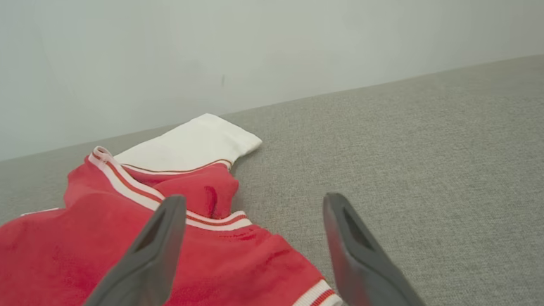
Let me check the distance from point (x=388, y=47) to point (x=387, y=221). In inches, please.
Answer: 16.5 in
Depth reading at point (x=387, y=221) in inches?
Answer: 8.1 in
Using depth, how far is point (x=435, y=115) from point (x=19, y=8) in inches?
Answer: 24.4 in
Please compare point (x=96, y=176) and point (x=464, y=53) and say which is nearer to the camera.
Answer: Point (x=96, y=176)
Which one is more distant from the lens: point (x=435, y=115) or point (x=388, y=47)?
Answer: Point (x=388, y=47)
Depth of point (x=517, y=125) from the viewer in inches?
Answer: 10.7 in
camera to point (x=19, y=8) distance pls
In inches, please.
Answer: 21.6 in
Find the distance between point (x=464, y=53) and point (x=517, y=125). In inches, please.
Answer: 13.0 in
